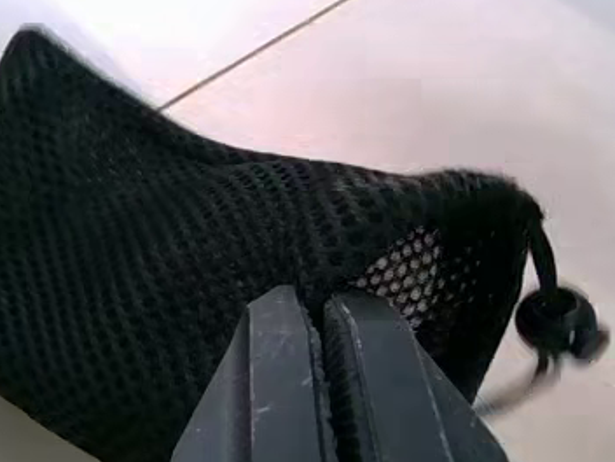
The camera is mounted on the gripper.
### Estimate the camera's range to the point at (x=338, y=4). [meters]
0.293m.

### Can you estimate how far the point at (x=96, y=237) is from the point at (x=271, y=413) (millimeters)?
92mm.

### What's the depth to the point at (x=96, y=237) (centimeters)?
14.5cm.

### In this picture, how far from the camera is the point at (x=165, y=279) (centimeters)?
12.6cm.

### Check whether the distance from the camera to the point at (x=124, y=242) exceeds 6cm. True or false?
True.

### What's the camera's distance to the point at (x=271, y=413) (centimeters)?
6.5cm.

